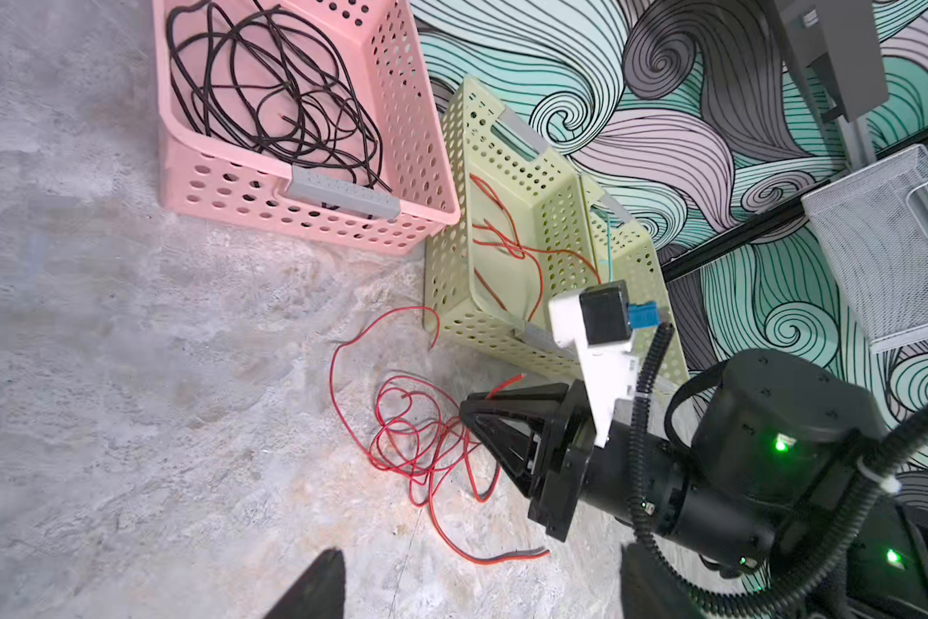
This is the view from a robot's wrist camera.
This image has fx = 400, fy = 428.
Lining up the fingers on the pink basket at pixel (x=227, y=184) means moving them 16 cm left and 5 cm up.
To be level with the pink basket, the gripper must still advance 21 cm.
